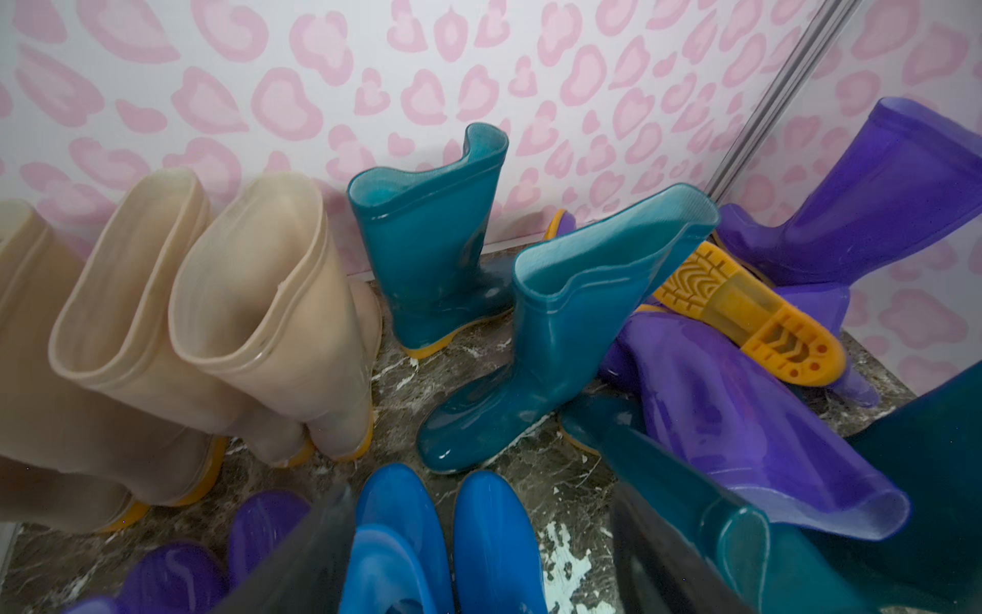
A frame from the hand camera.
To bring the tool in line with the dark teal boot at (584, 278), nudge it right.
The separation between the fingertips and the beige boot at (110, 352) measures 22.8 centimetres.
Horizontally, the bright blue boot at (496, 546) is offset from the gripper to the right.
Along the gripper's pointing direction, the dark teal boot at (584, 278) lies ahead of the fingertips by 13.9 centimetres.
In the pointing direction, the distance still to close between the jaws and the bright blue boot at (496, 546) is 12.9 centimetres.
